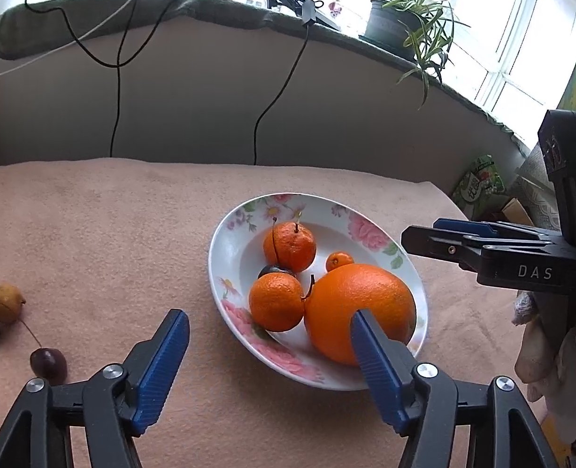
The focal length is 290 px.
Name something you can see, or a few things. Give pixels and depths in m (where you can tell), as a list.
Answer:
- table (88,217): 0.209 m
- big orange (357,302): 0.149 m
- longan (5,303)
- floral plate (238,226): 0.223 m

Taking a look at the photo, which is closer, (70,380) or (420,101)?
(70,380)

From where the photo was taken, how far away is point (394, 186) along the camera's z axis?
43.7 cm

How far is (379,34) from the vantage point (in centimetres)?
48.0

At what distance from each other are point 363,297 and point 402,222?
0.246 meters

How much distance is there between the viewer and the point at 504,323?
27.7 centimetres

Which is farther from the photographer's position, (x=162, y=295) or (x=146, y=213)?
(x=146, y=213)

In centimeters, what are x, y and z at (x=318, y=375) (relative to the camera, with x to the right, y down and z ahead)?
(1.9, 8.2, 15.3)

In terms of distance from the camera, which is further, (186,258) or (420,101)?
(420,101)

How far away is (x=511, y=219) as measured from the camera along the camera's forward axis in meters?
0.671

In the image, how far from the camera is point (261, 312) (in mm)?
165

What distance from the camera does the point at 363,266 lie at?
0.556ft

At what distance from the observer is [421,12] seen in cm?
40.9

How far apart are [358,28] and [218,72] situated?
1.003 m

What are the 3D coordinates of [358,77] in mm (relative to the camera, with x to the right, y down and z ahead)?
(130, -279, 453)

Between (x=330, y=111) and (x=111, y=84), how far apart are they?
36.5cm

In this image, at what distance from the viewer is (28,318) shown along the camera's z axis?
5.15 inches

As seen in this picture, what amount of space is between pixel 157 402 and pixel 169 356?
19mm
